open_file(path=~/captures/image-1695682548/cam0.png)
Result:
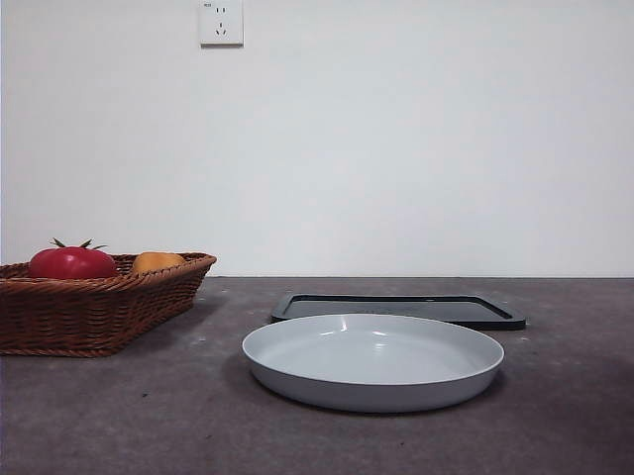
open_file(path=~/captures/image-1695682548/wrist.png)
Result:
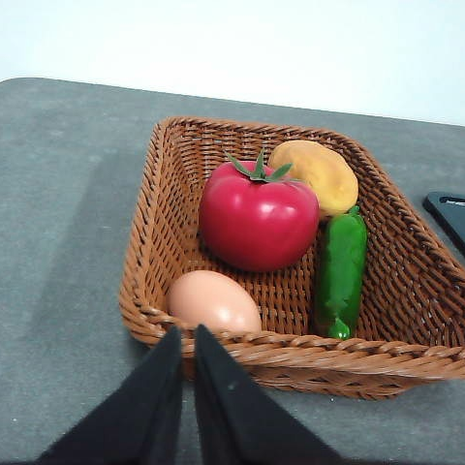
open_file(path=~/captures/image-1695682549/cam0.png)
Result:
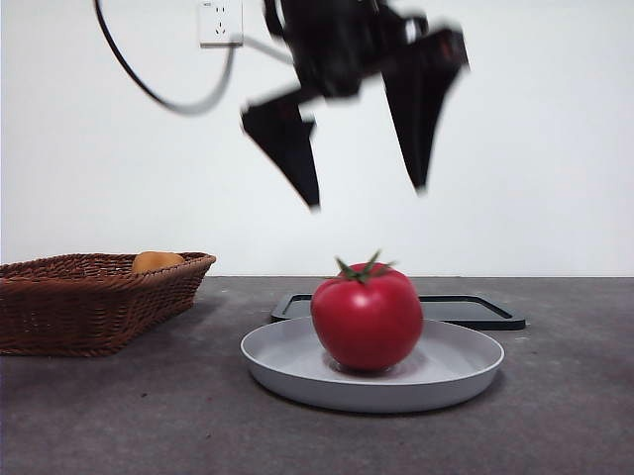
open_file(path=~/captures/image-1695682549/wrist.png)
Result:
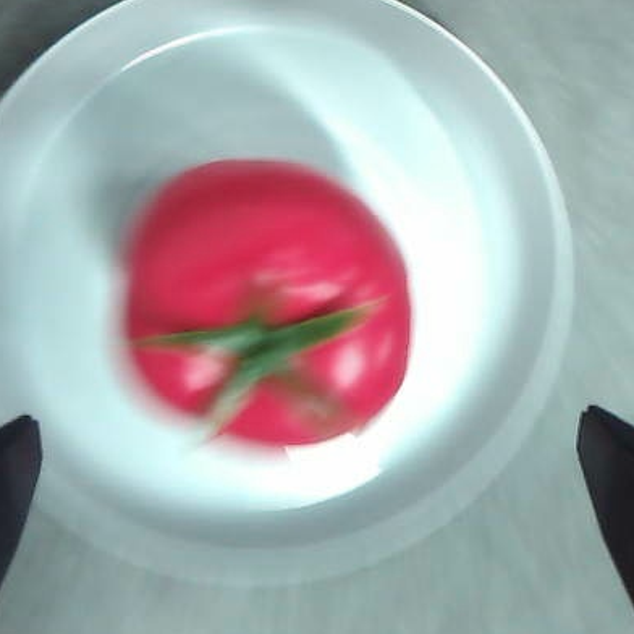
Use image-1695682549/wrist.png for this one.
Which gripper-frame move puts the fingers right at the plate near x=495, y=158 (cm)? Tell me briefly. Looks like 5.8 cm right, 1.7 cm up and 12.8 cm forward.
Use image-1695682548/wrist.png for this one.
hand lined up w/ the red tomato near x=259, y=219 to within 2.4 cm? Nope
